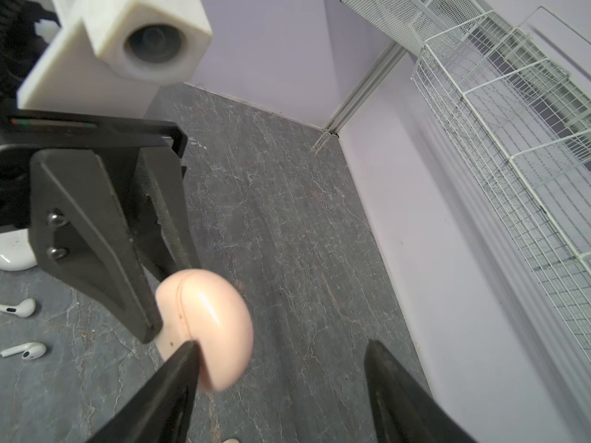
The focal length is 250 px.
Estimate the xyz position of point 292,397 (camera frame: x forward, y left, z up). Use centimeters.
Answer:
(34.8, 0.6, -22.5)

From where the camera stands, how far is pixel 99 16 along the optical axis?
0.07m

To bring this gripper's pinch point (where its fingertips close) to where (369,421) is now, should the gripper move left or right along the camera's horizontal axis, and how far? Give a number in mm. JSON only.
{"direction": "right", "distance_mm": 117}

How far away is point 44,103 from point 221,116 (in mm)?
472

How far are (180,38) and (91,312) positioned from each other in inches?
12.08

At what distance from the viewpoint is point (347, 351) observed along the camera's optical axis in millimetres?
431

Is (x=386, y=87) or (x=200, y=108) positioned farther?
(x=386, y=87)

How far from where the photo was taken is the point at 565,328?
38.3 cm

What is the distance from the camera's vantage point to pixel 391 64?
650mm

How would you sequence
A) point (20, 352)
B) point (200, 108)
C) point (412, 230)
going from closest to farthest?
point (20, 352) < point (200, 108) < point (412, 230)

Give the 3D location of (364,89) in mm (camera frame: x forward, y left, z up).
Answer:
(697, -190, 343)

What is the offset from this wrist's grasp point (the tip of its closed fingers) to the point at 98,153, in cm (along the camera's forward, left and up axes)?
(0.7, 8.1, 7.6)

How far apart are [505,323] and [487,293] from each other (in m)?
0.05

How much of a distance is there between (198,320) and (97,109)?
10.3 centimetres

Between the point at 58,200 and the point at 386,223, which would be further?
the point at 386,223

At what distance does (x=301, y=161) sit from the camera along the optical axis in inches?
24.10

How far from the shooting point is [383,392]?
0.276 ft

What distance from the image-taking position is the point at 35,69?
83 millimetres

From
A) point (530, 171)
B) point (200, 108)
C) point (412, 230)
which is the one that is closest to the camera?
point (530, 171)

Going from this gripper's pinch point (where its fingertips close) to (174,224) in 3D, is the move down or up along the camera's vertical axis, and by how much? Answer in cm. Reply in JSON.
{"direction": "up", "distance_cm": 4.7}

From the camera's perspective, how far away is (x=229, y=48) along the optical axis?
0.52 m

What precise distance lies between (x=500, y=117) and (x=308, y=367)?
515 mm

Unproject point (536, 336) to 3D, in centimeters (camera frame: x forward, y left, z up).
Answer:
(40.7, -36.4, -16.3)

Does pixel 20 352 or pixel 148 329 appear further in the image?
pixel 20 352

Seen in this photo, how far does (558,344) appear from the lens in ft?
1.27

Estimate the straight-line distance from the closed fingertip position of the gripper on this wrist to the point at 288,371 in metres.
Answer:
0.30

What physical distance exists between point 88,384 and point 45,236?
0.743 feet
